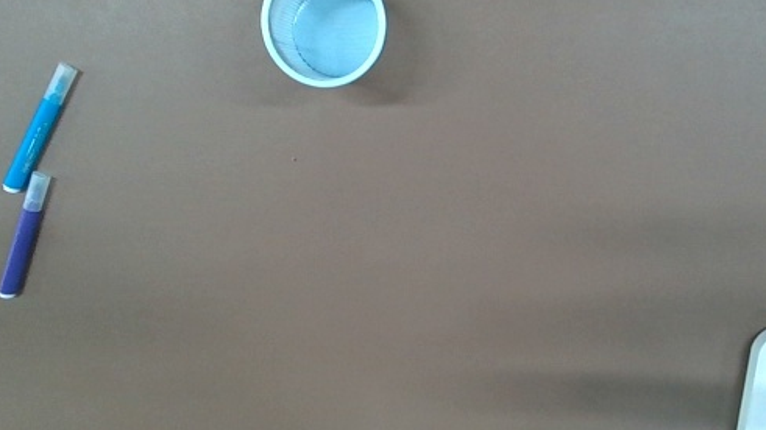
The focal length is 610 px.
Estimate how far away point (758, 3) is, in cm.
52.2
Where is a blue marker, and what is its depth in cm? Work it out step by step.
Location: (36, 136)
Endpoints: (11, 191), (70, 65)
Size in the image = sqrt((70 - 11)^2 + (191 - 65)^2) = 139 px
Physical size ≈ 13.2 cm
Depth = focal length * physical size / size in the image = 610 * 13.2 / 139 = 57.9 cm
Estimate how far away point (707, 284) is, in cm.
58.9
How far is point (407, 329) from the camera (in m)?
0.602
